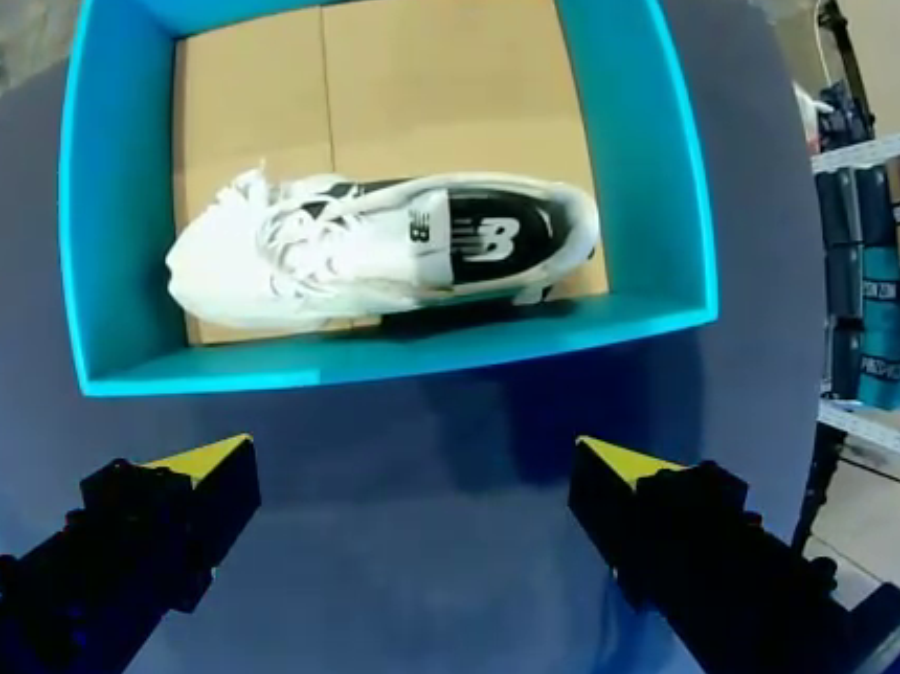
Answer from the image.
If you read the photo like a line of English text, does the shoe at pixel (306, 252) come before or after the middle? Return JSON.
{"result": "before"}
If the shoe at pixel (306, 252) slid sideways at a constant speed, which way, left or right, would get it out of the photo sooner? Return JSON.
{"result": "left"}
